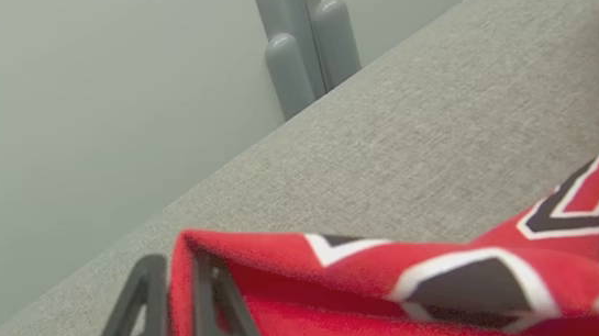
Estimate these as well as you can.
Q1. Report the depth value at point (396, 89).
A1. From the viewpoint of this photo, point (396, 89) is 29.8 cm away.

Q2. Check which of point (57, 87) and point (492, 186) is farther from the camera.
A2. Comparing point (57, 87) with point (492, 186), the object at greater depth is point (57, 87).

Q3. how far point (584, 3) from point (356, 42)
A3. Measured point to point, point (584, 3) and point (356, 42) are 37.4 cm apart.

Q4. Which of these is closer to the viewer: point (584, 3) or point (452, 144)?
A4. Of point (584, 3) and point (452, 144), the one in front from the camera's view is point (452, 144).

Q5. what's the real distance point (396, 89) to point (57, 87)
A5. Point (396, 89) and point (57, 87) are 31.4 cm apart.

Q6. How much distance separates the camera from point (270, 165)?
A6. The distance from the camera to point (270, 165) is 27.8 cm.

